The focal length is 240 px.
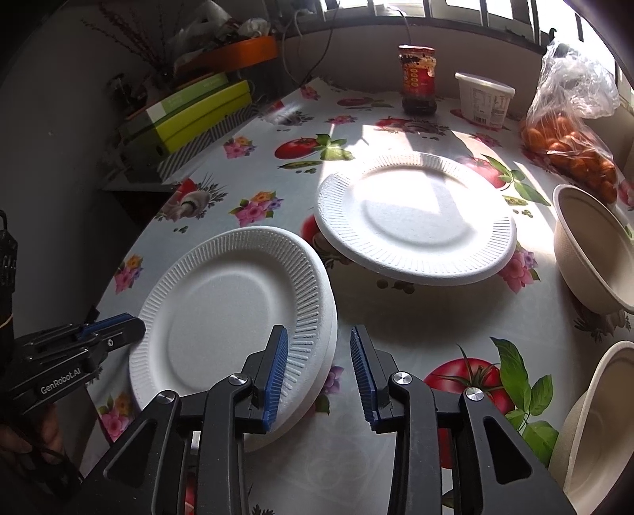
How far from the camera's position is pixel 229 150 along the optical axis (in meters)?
0.339

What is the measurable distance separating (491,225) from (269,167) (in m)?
0.266

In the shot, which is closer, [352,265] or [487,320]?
[487,320]

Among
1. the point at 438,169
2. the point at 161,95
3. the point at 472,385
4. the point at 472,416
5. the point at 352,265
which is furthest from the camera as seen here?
the point at 161,95

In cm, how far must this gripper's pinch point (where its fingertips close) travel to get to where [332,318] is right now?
1.2

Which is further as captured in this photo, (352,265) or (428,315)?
(352,265)

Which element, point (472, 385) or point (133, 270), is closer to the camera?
point (472, 385)

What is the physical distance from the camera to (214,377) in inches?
5.33

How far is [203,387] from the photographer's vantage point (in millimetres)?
132

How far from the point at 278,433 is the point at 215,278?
129 mm

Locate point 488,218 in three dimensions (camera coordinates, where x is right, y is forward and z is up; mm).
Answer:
(147, 167, 43)

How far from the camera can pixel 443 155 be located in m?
0.250

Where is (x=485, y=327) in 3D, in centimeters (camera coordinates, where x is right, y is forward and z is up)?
(10.9, 12.7, -3.7)

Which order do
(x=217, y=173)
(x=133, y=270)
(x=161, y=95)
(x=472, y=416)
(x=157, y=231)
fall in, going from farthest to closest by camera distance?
(x=161, y=95) → (x=217, y=173) → (x=157, y=231) → (x=133, y=270) → (x=472, y=416)

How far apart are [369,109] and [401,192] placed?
0.303 m

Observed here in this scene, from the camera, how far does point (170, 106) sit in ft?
1.170

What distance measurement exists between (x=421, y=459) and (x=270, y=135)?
0.442 meters

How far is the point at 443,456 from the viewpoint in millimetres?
89

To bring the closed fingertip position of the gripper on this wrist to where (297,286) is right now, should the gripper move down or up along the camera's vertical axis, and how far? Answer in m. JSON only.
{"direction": "up", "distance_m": 0.026}

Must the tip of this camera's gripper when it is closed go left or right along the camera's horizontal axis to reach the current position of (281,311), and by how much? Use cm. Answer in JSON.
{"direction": "left", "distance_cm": 2.3}

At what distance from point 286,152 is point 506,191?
0.288m

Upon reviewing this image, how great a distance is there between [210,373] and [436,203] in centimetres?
22.3

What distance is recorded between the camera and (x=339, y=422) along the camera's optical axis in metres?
0.115

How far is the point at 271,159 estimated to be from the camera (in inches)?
12.28

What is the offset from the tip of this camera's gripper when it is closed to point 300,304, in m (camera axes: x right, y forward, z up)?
(-0.011, 0.013, 0.016)

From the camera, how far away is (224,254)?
0.628 ft

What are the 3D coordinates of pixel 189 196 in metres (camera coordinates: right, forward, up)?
(-0.175, 0.295, 0.100)
